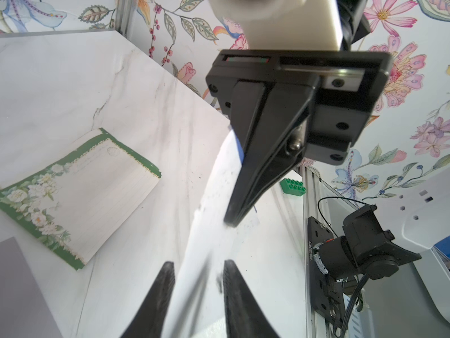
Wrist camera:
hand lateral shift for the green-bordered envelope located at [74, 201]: left 16.3 cm
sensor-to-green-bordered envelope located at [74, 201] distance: 24.5 cm
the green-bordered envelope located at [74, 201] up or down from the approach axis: down
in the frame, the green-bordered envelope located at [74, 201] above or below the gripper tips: above
